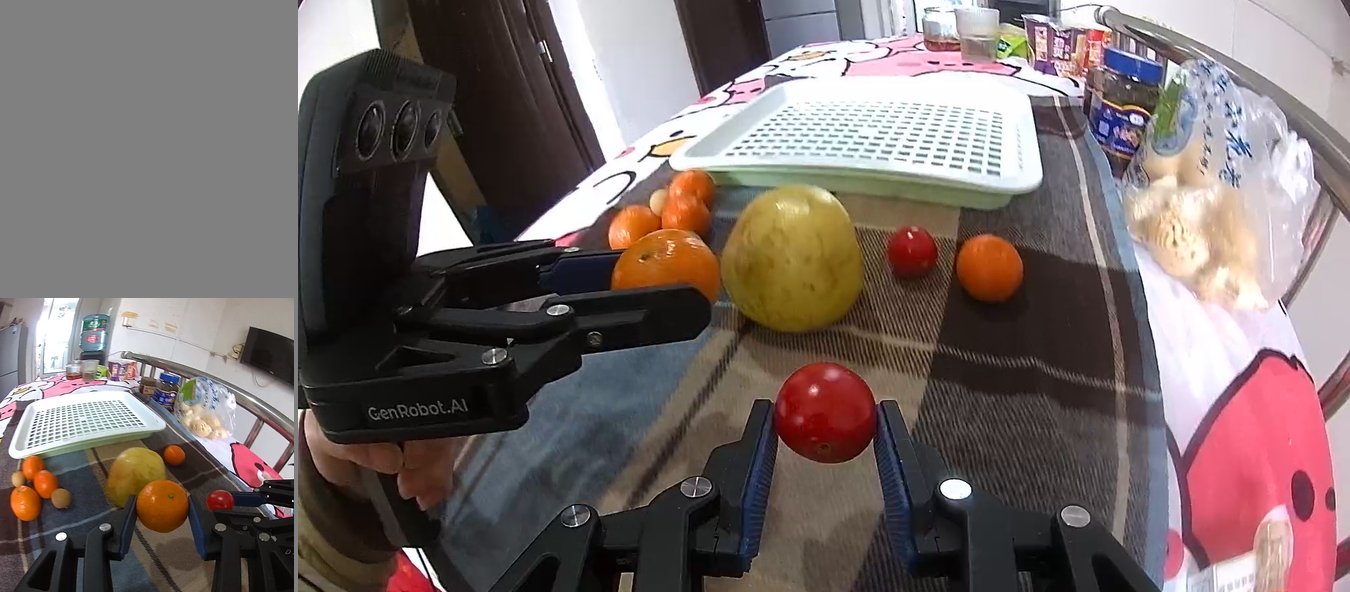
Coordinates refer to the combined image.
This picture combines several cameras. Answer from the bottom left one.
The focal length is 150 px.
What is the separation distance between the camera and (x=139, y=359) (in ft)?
3.135

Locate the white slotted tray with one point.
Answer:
(85, 420)

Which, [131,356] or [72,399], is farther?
[131,356]

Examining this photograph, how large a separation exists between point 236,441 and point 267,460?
117.0cm

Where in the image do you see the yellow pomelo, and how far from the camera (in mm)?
[137, 473], 157 mm

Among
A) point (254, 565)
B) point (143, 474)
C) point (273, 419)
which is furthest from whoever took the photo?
point (273, 419)

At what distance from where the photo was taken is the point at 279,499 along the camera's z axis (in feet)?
0.383

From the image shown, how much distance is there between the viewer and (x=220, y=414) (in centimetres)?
35.7

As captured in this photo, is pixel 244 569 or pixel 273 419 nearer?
pixel 244 569

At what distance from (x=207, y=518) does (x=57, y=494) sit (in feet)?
0.561

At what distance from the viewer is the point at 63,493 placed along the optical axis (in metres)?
0.164

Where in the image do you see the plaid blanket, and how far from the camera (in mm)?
(85, 511), 170 mm

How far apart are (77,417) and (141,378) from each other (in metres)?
0.326

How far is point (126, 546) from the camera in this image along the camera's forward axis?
71mm

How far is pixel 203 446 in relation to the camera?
346 mm

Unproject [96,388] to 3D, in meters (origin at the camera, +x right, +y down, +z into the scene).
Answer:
(-0.220, -0.242, 0.591)

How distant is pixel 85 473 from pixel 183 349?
1.676 meters

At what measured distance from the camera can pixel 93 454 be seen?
0.854 ft

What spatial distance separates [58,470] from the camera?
216mm

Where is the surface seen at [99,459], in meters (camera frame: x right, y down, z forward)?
(-0.083, 0.024, 0.253)
